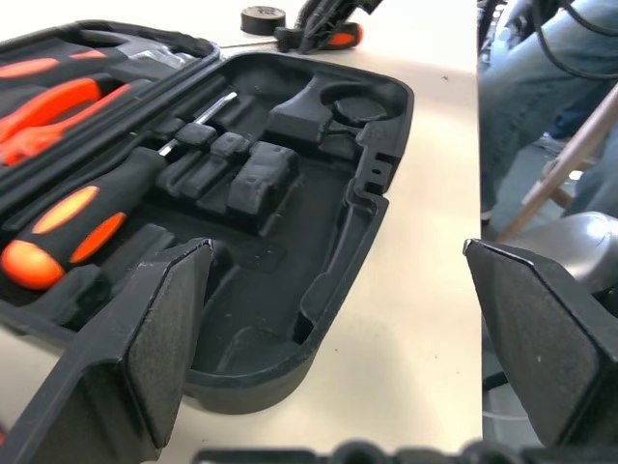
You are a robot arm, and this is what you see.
Okay, pixel [602, 414] versus pixel [370, 378]: which one's closer to the camera? Tell me briefly.
=> Measured from the camera, the closer of pixel [602, 414] and pixel [370, 378] is pixel [602, 414].
Give an estimate of the distance between pixel [109, 220] and the short screwdriver @ [72, 232]. Measure in mm. Tell me briefly.
=> Going straight from pixel [109, 220] to the short screwdriver @ [72, 232] covers 16 mm.
depth from camera for the short screwdriver @ [72, 232]
Measure in mm. Tell me briefly.
=> Seen from the camera, the short screwdriver @ [72, 232] lies at a depth of 152 mm.
How far does pixel [109, 220] lie from the point of view of this shot (mm)? Tell me briefly.
=> Along the camera's viewing axis, pixel [109, 220] is 164 mm out.
In this picture, how far from the camera is pixel [524, 290] (mm)? Tell me briefly.
=> The depth of pixel [524, 290] is 78 mm.
What's the distance to pixel [371, 131] from the camera position (mm)? Tell me briefly.
=> Relative to the camera, pixel [371, 131] sits at a depth of 217 mm.
